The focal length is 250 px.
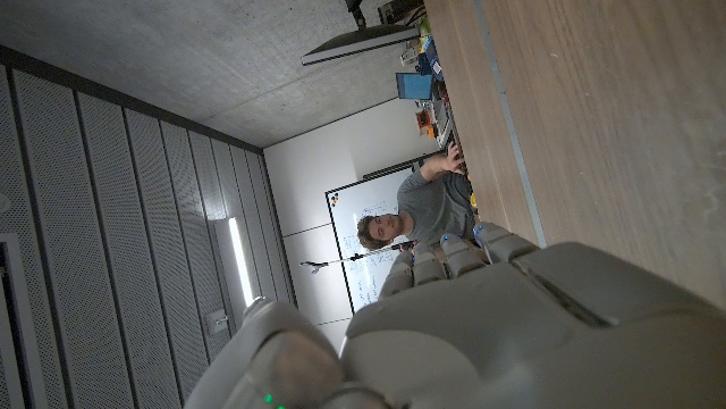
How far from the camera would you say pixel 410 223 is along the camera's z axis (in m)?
1.340

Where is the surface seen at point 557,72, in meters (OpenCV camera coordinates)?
(0.178, -0.123, 0.232)

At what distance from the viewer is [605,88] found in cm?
18.6

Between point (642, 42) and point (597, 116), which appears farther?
point (597, 116)

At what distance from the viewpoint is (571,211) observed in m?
0.261

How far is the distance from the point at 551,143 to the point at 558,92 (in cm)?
4.8

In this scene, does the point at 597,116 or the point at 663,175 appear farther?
the point at 597,116

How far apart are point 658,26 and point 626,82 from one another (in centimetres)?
3.2

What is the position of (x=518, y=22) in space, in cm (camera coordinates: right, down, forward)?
(16.8, -19.4, 27.2)

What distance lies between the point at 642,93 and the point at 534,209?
194mm

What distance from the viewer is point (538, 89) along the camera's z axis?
0.876ft

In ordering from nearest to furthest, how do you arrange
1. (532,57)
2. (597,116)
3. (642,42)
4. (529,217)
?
(642,42), (597,116), (532,57), (529,217)

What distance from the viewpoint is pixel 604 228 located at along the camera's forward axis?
0.724ft

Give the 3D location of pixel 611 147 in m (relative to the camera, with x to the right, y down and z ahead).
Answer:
(0.190, -0.049, 0.193)

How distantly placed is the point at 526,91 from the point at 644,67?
142 millimetres

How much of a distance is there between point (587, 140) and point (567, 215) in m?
0.082

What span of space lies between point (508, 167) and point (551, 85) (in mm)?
154

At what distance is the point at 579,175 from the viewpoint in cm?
23.7

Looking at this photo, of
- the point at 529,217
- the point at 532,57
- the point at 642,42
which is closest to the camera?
the point at 642,42

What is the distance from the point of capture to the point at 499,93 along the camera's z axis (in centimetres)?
35.8

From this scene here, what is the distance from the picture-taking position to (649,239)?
0.180 m

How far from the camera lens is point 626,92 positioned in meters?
0.171
